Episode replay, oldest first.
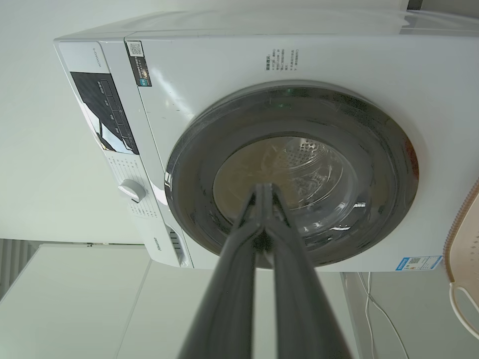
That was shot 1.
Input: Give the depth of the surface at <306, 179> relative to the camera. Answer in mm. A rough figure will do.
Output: 557
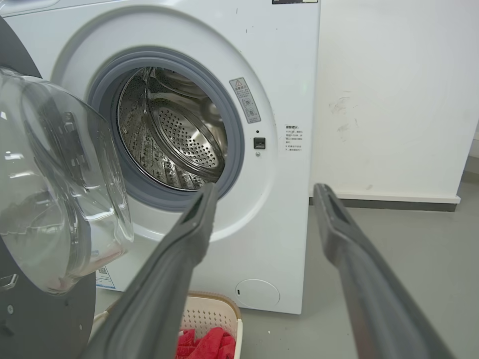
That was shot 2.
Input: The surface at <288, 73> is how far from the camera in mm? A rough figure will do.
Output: 388
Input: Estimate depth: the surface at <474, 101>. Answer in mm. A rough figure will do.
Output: 823
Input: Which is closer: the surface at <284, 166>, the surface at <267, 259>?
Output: surface at <284, 166>
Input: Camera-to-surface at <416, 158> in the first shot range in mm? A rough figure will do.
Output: 392
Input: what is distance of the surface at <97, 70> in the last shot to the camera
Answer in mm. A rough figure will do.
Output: 484
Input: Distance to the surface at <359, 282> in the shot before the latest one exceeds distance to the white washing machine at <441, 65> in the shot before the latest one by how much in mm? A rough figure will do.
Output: 980
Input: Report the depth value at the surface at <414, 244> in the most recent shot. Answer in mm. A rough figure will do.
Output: 852
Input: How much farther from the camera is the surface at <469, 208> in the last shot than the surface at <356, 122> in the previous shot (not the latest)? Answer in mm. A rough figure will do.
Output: 645
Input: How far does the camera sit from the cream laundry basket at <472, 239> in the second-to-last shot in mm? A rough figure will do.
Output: 439
